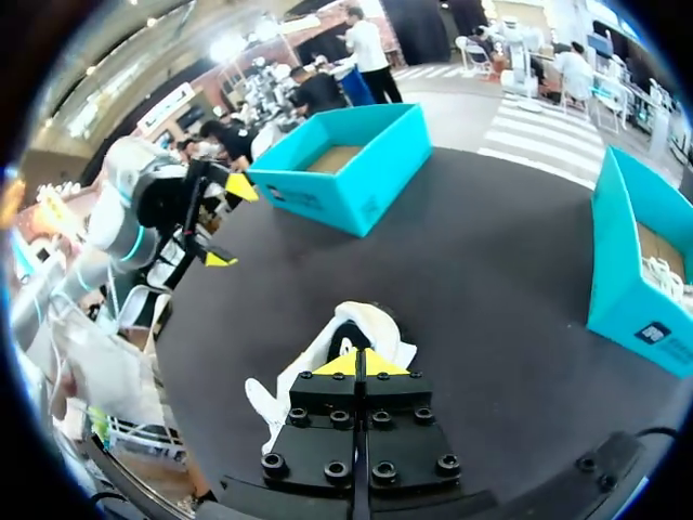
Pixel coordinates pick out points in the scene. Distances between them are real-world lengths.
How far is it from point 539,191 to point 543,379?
349mm

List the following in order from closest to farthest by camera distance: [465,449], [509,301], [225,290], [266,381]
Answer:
1. [465,449]
2. [509,301]
3. [266,381]
4. [225,290]

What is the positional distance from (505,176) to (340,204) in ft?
1.144

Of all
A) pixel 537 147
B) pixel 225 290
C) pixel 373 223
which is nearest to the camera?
pixel 373 223

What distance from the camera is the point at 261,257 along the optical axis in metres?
0.507

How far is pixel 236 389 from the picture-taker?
0.334 meters

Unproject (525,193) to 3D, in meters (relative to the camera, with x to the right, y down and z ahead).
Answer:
(0.320, -0.143, 0.345)

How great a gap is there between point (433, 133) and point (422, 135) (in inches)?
78.81

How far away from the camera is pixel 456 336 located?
27.1cm

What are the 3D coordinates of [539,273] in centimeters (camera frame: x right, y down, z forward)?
(26.5, 1.0, 26.4)

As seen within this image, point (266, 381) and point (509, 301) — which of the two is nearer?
point (509, 301)

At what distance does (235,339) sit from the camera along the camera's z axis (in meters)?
0.399

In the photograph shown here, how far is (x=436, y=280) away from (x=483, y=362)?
139mm

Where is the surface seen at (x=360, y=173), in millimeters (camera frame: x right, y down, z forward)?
(-3, -149, 347)

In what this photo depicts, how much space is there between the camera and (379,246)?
1.304 ft

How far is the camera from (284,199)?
0.513m

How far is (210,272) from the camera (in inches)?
22.48

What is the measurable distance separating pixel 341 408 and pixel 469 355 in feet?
0.788

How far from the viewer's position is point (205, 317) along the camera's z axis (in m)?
0.473

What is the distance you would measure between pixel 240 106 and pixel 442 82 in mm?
4436

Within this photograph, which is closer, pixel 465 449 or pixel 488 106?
pixel 465 449

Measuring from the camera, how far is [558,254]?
26.4 centimetres

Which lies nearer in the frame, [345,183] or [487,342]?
[487,342]
